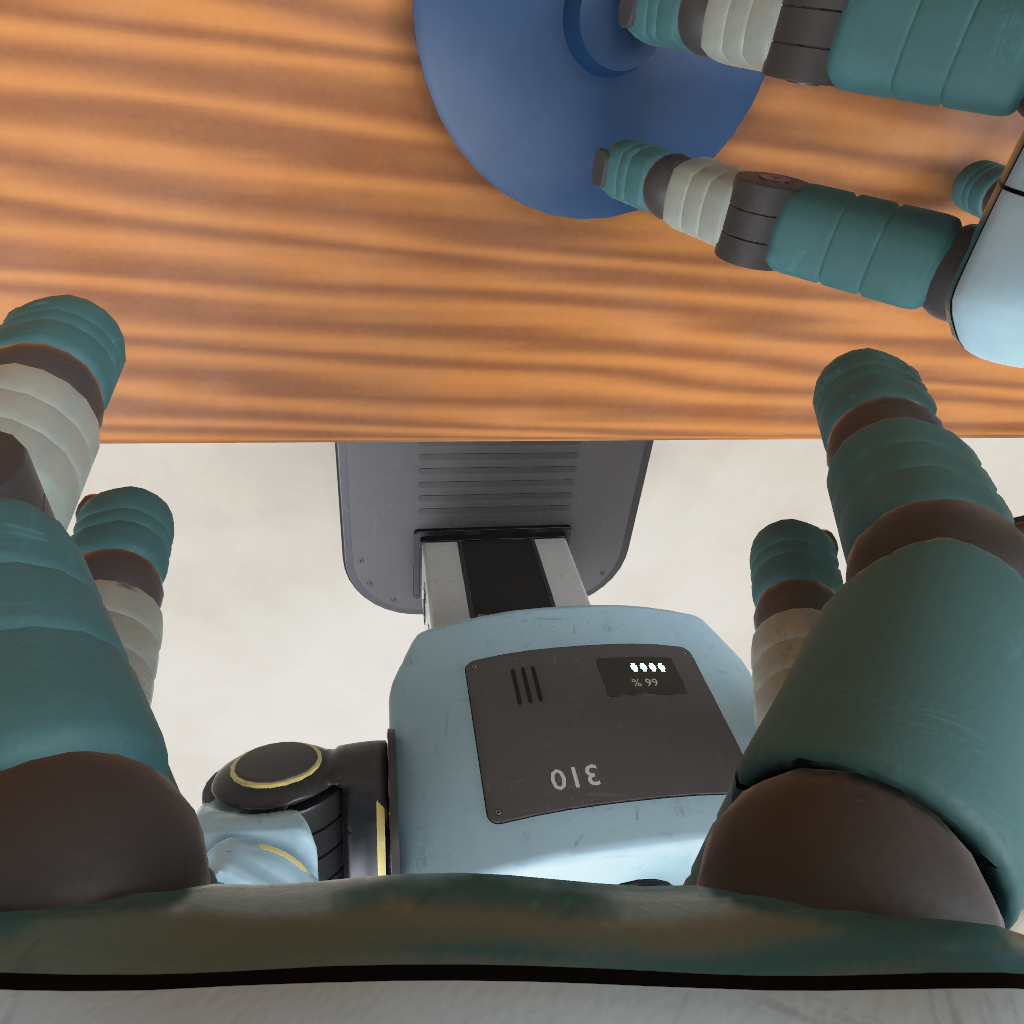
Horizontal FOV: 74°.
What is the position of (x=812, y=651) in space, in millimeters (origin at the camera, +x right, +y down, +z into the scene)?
(28, 13, 63)

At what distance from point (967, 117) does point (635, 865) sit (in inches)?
16.74

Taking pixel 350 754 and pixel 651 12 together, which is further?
pixel 350 754

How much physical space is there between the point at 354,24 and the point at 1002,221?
0.549ft

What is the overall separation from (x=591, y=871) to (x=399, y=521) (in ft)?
1.982

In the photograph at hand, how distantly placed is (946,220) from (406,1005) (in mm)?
163

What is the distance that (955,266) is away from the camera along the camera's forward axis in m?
0.135

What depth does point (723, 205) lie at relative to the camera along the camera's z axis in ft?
0.523

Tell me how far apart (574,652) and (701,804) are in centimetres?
15.1

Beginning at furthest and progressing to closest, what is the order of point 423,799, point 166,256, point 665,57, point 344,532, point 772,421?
point 344,532 → point 423,799 → point 772,421 → point 166,256 → point 665,57

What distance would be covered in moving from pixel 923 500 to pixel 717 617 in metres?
1.563

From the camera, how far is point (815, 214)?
14.6cm

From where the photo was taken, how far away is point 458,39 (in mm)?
184

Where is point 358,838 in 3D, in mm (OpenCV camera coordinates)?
(-102, 216, 451)

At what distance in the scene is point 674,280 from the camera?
244 mm

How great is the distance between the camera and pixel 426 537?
97.1cm

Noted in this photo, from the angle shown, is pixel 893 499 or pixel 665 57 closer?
pixel 893 499

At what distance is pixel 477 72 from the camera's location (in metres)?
0.189

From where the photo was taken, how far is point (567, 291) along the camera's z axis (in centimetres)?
24.0

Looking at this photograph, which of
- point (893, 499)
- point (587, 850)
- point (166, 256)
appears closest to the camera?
point (893, 499)

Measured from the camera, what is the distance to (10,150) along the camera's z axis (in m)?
0.190

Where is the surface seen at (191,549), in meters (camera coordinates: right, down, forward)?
(-0.572, 0.067, 1.218)

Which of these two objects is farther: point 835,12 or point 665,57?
point 665,57
